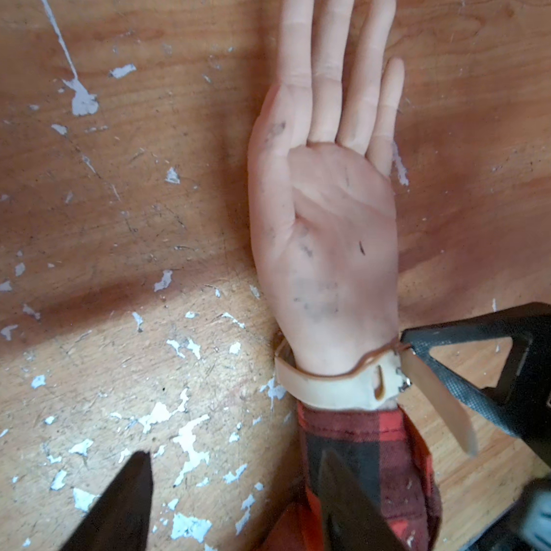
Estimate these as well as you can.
Operator: Give me the fingertip distance to the watch located at x=332, y=391.
Robot: 8 centimetres
